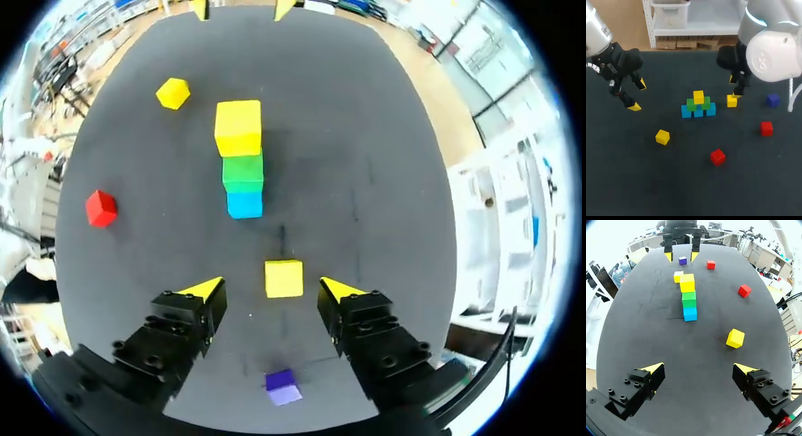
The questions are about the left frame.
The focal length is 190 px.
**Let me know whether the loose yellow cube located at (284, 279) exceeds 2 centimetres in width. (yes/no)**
yes

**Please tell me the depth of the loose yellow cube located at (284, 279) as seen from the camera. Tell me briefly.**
Looks like 15 centimetres.

